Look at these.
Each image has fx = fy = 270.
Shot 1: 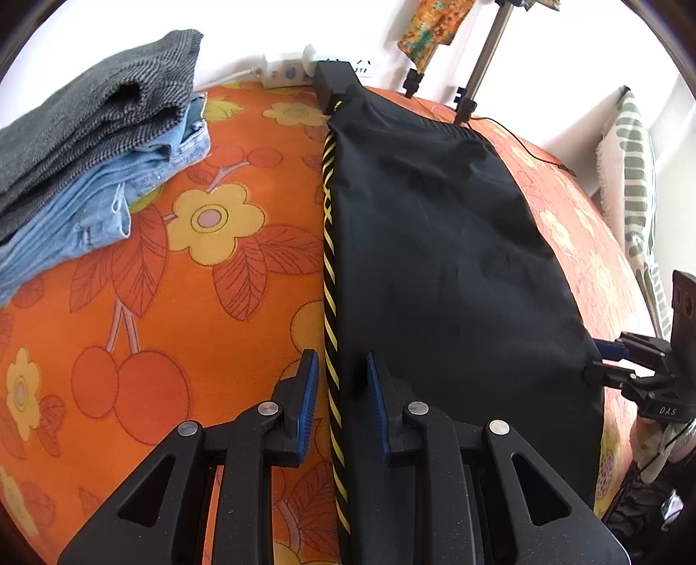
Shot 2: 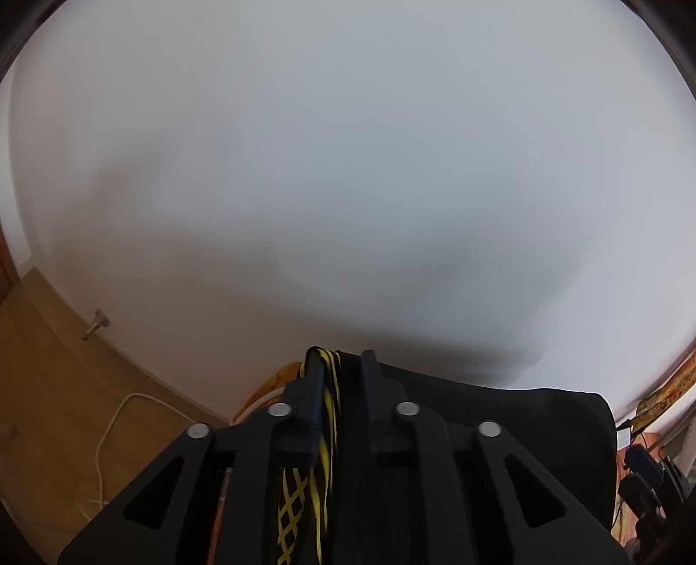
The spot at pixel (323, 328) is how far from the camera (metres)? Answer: 0.260 m.
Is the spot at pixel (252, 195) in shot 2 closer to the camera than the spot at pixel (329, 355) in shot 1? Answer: No.
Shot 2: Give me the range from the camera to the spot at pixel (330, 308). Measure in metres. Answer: 0.243 m.
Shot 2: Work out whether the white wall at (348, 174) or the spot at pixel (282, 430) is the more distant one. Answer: The white wall at (348, 174).
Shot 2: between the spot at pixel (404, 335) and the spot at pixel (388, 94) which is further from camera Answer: The spot at pixel (404, 335).
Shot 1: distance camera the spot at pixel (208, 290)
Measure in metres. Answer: 0.132 m.
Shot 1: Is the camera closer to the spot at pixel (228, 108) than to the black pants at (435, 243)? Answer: No.
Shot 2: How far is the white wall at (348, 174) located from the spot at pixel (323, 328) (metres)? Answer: 0.149 m.
